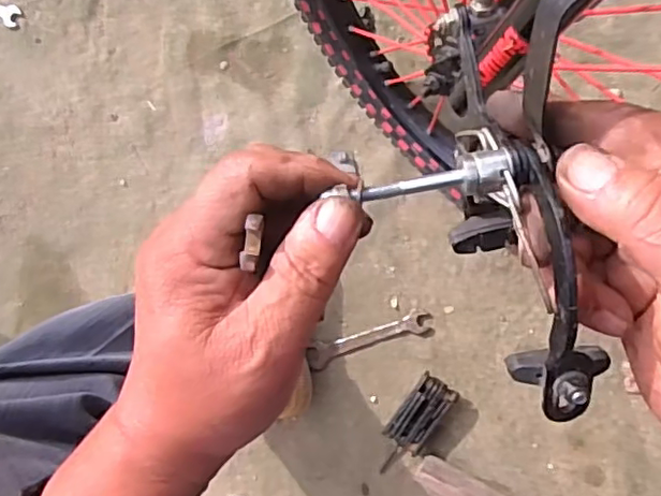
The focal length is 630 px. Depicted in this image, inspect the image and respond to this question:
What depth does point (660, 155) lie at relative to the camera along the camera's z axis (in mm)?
209

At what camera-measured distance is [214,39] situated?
759 mm

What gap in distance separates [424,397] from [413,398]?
12mm

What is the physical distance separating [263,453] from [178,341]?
577 mm

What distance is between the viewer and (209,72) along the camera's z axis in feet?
2.50

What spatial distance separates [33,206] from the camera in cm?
80.8

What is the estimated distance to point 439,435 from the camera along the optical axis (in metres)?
0.72

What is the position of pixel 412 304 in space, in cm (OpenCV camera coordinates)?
(9.0, 6.4, 72.7)

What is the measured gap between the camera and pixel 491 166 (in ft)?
0.75

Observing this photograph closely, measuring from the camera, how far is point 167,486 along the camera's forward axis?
240mm

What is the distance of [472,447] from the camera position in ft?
2.34

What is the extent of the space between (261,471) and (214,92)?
1.510 feet

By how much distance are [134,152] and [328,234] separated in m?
0.63

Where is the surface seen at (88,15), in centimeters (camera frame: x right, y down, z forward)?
(-31.4, -29.9, 78.7)

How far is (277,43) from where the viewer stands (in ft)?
2.47

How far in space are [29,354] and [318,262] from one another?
33.2cm

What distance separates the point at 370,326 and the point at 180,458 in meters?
0.51

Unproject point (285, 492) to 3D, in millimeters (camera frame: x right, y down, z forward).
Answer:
(-56, 288, 749)
